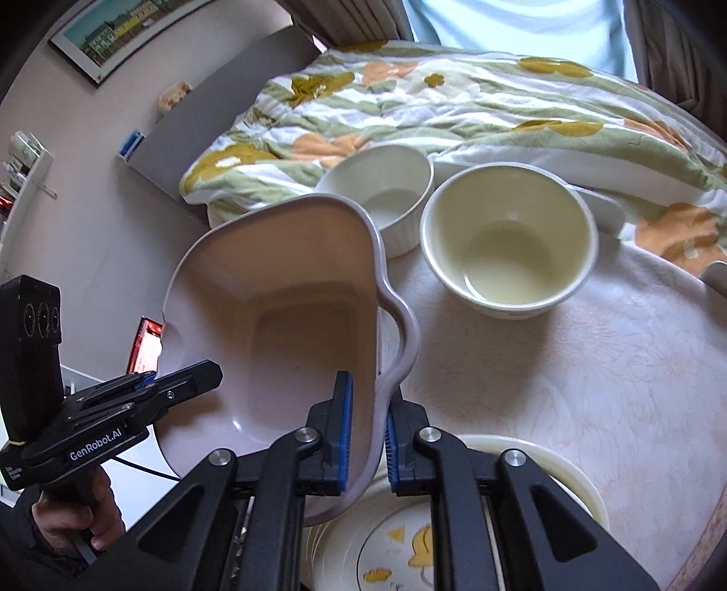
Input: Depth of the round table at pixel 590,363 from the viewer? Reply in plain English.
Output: Around 14.1 centimeters.
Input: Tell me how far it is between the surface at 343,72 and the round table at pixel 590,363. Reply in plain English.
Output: About 122.6 centimeters.
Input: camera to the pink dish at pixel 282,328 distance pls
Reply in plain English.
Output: Roughly 18.0 centimeters from the viewpoint.
